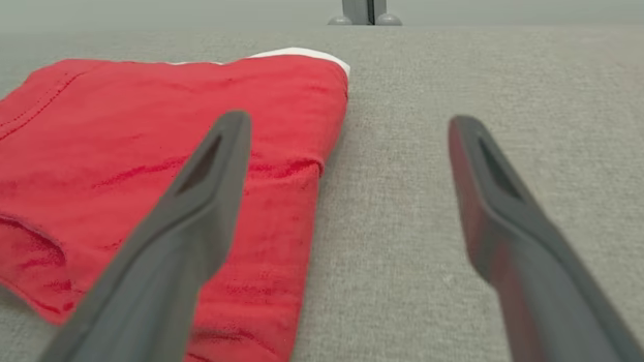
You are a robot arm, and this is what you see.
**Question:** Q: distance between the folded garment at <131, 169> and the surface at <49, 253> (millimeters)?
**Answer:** approx 42 mm

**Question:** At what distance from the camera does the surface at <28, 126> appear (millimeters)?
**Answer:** It's roughly 231 mm from the lens.

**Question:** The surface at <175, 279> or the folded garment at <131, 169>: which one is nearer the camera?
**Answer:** The surface at <175, 279>.

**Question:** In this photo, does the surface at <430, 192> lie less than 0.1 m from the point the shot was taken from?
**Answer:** Nope

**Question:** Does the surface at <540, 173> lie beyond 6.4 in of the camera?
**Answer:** Yep

